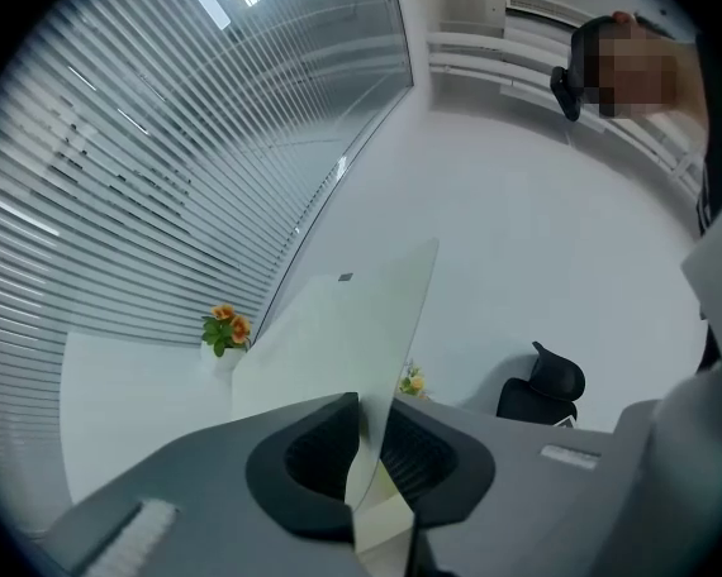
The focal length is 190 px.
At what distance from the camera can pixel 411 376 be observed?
0.54 metres

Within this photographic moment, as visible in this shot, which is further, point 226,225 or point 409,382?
point 409,382

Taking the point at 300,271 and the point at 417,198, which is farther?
the point at 417,198

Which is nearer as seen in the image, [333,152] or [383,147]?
[333,152]

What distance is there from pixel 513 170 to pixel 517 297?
2.456ft

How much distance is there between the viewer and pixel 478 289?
2.298ft

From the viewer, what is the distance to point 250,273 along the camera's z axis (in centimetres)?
52.4

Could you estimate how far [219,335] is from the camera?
326 millimetres

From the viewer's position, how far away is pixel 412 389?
1.636ft

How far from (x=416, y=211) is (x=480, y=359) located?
28.30 inches

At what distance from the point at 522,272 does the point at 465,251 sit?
0.27 meters

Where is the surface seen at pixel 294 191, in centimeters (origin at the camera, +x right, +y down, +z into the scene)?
(-21.6, -31.6, 57.3)

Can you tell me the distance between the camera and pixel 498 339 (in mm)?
622

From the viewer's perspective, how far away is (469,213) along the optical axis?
80.1 centimetres

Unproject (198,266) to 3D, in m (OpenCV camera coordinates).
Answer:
(-0.384, -0.057, 0.376)

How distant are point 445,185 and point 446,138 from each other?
44.0 centimetres

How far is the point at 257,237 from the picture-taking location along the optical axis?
1.678 feet

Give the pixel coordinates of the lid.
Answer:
(345,332)
